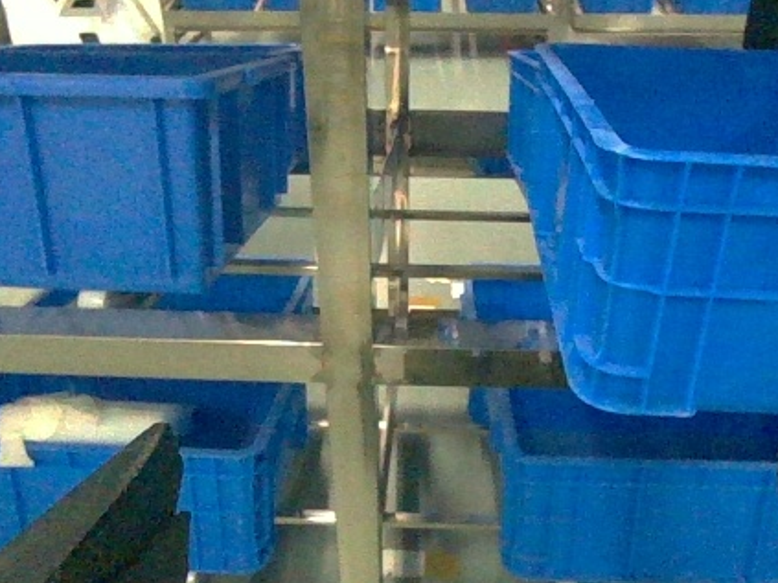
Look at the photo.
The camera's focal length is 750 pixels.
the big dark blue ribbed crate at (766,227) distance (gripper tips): 34.6 cm
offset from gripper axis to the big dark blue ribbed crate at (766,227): 17.5 cm right and 11.6 cm down
